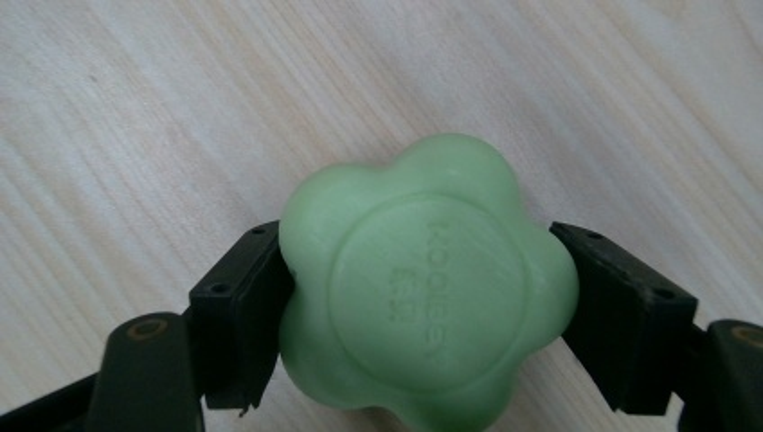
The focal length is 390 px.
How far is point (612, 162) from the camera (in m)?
0.113
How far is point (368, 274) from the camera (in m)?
0.068
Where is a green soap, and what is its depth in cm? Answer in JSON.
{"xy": [436, 294], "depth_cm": 6.8}
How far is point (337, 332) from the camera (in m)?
0.070
